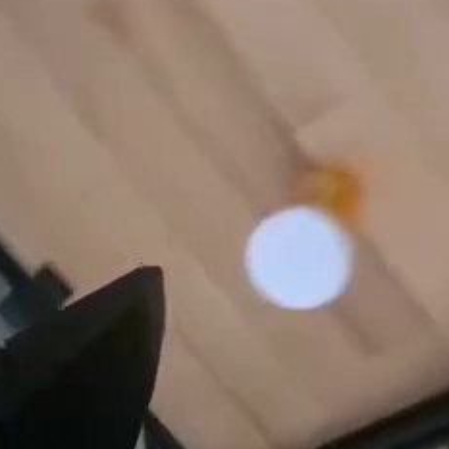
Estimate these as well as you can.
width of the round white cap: 1.7 in
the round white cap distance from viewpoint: 10.1 in
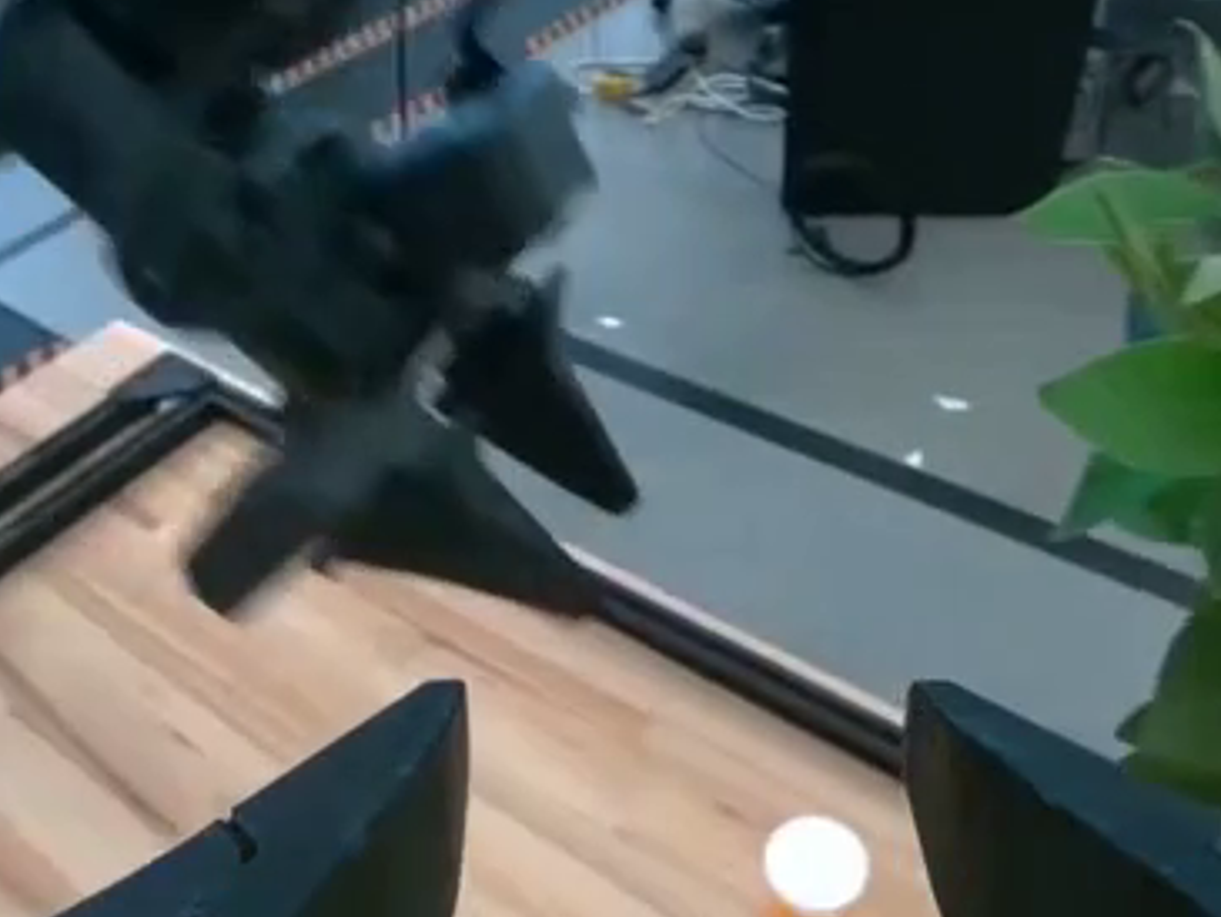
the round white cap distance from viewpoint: 18.7 in
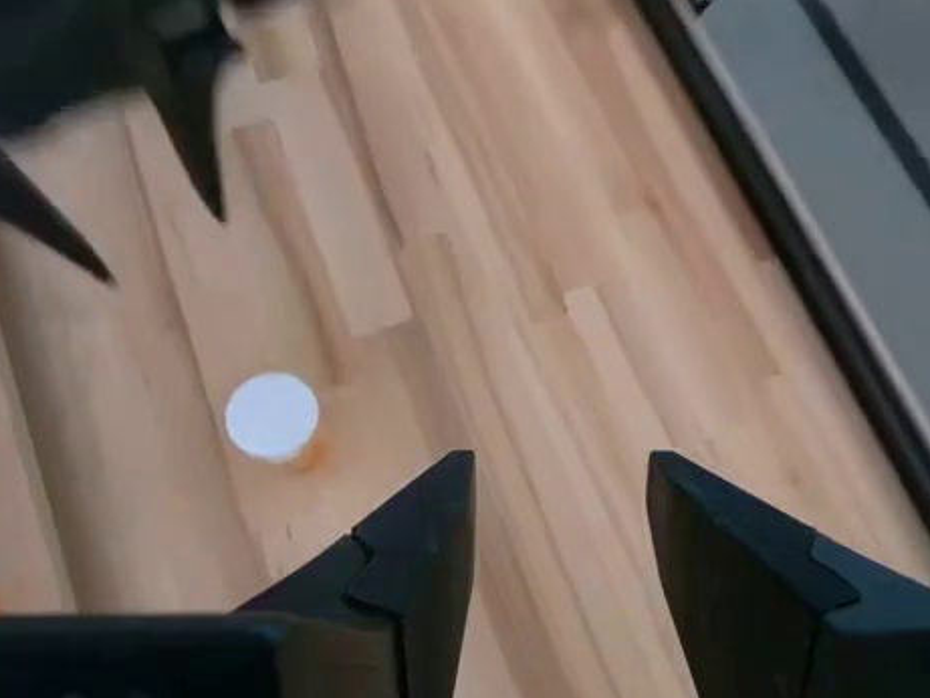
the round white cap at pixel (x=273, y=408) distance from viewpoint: 12.9 in
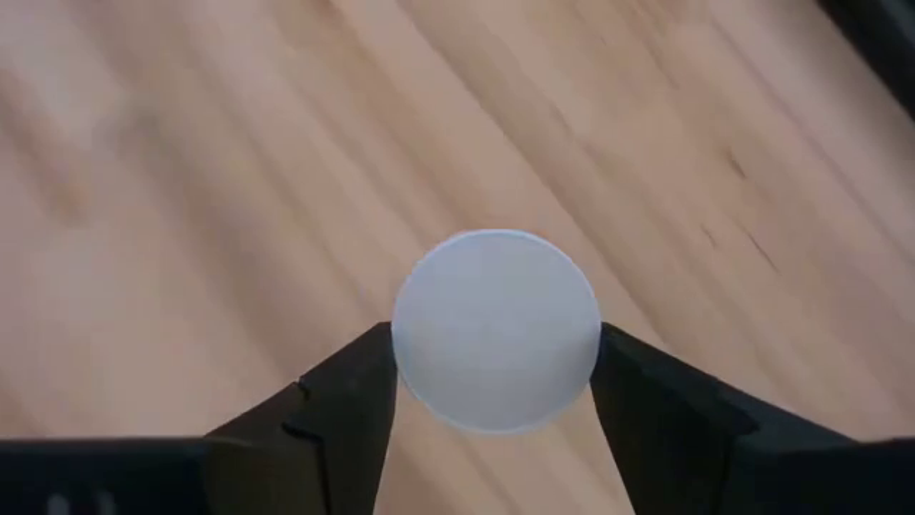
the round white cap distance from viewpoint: 3.9 in
